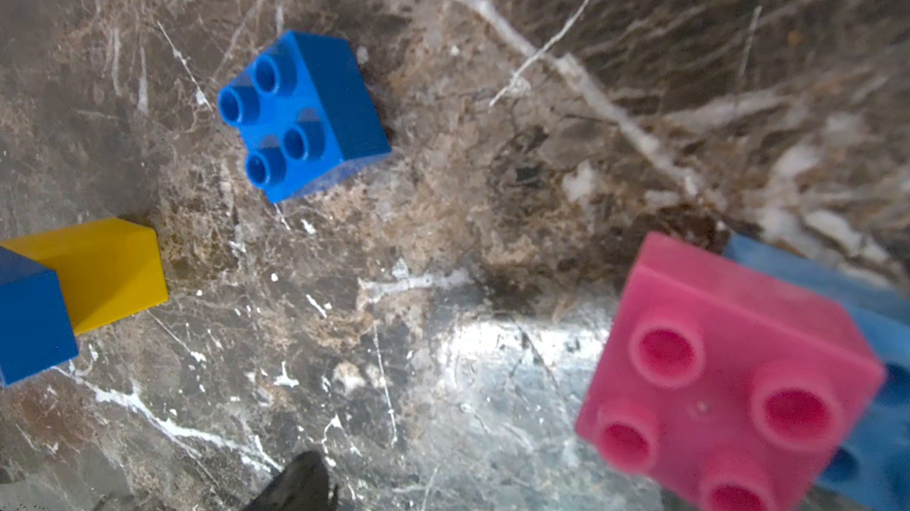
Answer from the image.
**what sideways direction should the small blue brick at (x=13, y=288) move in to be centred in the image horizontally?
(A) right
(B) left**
A

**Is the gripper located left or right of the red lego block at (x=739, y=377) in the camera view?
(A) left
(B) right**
A

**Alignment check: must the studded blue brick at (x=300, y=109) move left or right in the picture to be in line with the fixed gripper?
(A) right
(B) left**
A

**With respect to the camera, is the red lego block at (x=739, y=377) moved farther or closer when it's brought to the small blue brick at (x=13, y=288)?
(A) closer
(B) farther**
B

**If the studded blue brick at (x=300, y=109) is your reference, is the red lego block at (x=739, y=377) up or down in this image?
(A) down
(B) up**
A

